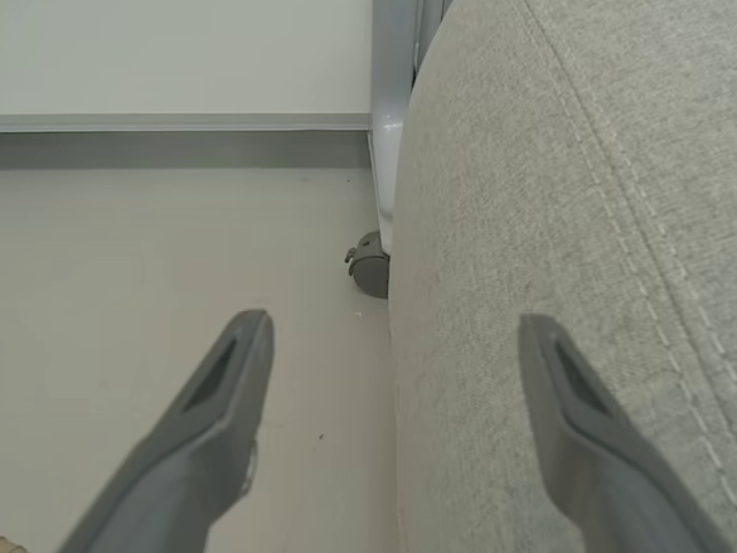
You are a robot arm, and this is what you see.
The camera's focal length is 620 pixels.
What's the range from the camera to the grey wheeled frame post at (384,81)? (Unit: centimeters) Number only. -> 61
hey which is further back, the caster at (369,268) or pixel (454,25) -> caster at (369,268)
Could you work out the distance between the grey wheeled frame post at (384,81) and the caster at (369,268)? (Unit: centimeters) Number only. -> 20
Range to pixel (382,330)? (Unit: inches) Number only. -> 21
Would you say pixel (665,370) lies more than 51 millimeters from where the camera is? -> Yes
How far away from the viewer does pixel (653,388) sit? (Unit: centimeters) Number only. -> 12
